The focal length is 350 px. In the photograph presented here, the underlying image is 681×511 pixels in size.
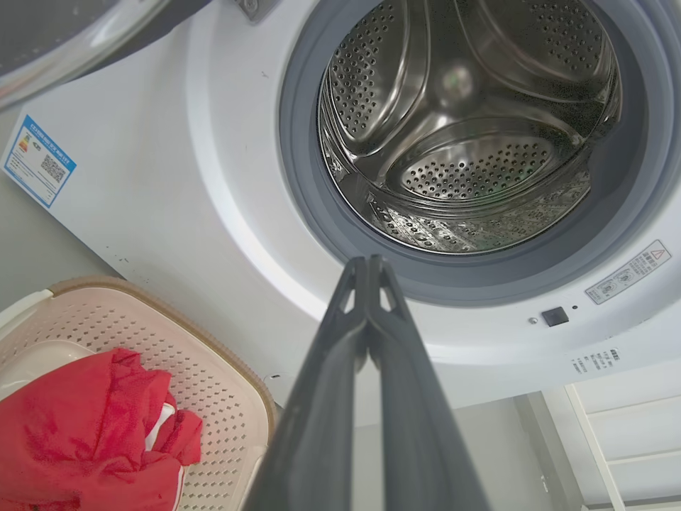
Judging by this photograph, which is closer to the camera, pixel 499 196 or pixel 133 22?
pixel 133 22

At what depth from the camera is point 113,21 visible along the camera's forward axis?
126 mm

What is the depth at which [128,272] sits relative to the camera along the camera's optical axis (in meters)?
0.495

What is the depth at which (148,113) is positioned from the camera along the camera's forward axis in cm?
33.8

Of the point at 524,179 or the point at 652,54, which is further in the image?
the point at 524,179

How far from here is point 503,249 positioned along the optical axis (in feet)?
1.315

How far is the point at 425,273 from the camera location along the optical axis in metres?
0.403

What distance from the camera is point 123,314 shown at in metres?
0.410

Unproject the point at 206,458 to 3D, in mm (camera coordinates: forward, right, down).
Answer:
(479, -175, 267)

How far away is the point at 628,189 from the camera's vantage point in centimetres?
27.2

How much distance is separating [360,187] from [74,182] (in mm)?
453

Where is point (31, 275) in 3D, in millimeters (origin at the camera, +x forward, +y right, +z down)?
(456, -380, 24)

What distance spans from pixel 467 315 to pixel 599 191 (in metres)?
0.190

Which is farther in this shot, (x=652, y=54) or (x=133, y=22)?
(x=652, y=54)

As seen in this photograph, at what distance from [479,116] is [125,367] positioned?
0.667 metres

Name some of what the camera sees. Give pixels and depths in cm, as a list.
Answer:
- drum (470,134): 64.3 cm

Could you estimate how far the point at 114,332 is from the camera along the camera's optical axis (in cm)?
43.4

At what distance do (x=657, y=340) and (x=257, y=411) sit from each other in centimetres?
45.9
